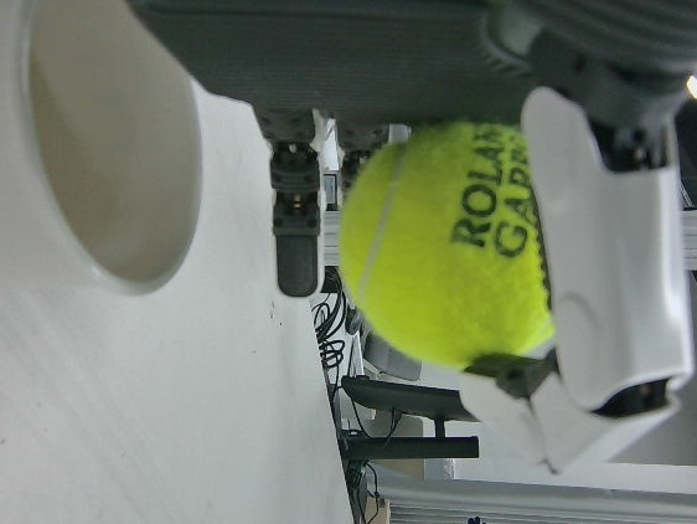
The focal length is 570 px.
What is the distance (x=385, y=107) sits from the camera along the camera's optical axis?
10.2 centimetres

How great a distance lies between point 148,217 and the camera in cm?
21.0

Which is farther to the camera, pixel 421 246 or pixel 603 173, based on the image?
pixel 421 246

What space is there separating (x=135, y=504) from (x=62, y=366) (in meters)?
0.114

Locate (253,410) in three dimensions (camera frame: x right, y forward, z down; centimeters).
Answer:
(-9.1, 55.5, 14.3)

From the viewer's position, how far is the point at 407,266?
4.50 inches

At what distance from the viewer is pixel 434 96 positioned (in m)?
0.098

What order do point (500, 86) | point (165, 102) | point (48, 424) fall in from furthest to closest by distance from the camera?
point (48, 424), point (165, 102), point (500, 86)

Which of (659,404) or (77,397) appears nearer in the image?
(659,404)

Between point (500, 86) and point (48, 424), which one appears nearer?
point (500, 86)

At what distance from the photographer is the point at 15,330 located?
24.5 cm

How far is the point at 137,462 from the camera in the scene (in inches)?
13.44

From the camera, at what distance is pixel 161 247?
0.667 feet

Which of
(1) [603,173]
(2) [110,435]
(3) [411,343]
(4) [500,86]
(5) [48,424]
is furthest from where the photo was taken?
(2) [110,435]

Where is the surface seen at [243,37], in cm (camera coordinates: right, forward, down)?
(-1.5, 8.5, -3.3)

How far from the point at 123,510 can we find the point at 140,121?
231 millimetres

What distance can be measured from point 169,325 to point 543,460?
1.052ft

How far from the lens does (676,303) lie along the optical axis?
76mm

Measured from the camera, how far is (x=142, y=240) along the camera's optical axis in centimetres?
20.2

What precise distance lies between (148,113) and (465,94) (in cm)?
14.8

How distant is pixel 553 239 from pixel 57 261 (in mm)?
118

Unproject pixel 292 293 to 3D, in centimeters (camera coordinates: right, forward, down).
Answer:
(-1.8, 18.4, 1.0)

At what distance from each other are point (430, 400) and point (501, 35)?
37.94 inches
